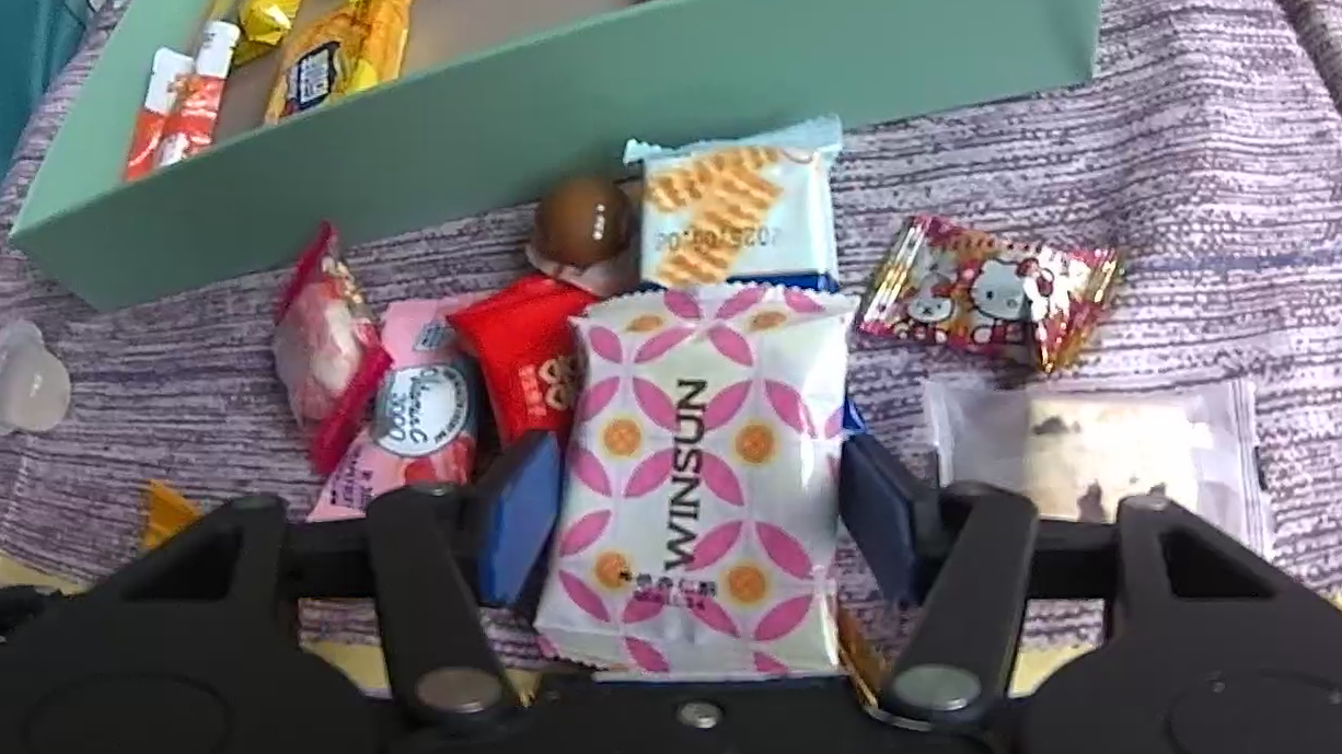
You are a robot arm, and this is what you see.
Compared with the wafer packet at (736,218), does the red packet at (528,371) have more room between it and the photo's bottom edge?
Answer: no
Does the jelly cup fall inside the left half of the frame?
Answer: yes
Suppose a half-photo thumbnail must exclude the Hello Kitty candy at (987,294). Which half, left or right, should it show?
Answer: left
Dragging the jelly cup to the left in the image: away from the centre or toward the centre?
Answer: away from the centre
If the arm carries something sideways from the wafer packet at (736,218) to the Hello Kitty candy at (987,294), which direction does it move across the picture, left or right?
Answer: right
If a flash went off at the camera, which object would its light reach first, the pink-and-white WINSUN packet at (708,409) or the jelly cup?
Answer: the pink-and-white WINSUN packet
